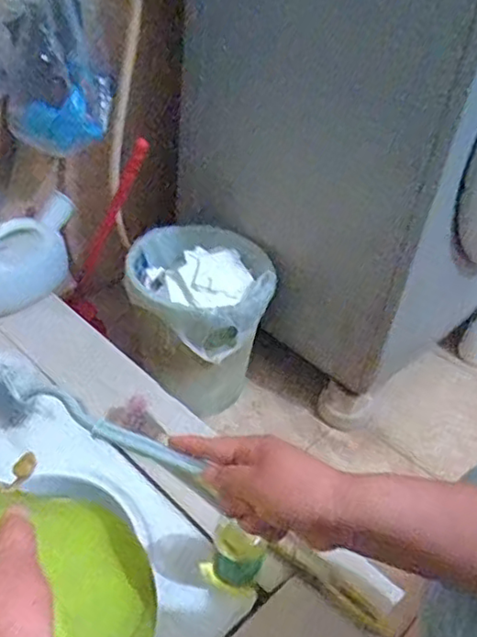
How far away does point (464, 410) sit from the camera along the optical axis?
1245 millimetres

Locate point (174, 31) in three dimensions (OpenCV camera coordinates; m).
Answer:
(-0.109, -0.488, 1.067)

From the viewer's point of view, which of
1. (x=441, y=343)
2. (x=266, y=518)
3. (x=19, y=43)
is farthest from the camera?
(x=441, y=343)

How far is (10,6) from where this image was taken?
876 millimetres

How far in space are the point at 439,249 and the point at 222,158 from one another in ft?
1.45

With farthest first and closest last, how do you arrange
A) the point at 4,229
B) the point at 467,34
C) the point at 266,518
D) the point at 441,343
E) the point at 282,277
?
the point at 441,343
the point at 282,277
the point at 4,229
the point at 467,34
the point at 266,518

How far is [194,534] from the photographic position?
2.551ft

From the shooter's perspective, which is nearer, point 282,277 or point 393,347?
point 282,277

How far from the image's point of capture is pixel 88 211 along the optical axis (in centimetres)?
127.2

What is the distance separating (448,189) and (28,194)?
74.9cm

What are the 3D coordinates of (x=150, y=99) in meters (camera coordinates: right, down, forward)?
(-0.153, -0.382, 1.095)

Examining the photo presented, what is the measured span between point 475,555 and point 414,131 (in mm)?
711

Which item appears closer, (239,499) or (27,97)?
(239,499)

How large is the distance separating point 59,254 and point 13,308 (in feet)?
0.44

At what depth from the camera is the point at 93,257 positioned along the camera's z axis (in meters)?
1.33

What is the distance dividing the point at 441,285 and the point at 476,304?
0.09 meters

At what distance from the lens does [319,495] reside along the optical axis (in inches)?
17.97

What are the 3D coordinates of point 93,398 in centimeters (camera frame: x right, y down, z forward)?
(-22.1, 12.2, 95.3)

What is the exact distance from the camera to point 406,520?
44.3 cm

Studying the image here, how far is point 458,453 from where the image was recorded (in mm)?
1179

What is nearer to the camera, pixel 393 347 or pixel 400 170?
pixel 400 170

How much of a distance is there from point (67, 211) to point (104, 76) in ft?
0.81

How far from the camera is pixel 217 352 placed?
1.03 meters
